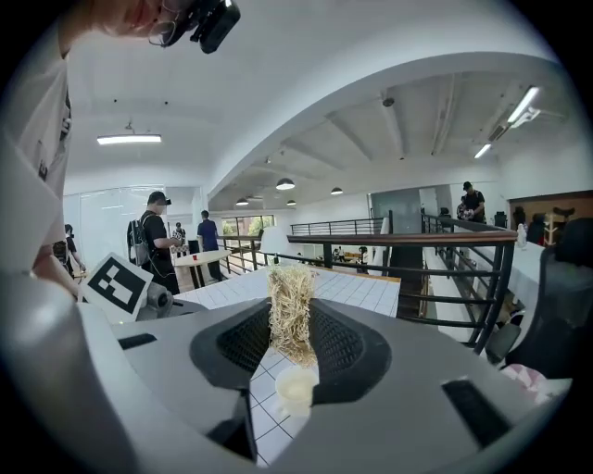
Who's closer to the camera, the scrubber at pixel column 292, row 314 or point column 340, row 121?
the scrubber at pixel column 292, row 314
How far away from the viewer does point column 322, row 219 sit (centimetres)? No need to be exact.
717 centimetres
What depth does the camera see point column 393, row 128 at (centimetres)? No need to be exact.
271 centimetres
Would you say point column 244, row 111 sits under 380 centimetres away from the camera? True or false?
true
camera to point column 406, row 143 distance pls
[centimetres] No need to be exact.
347 centimetres
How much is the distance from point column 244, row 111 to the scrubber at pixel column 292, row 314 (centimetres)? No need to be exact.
279 centimetres
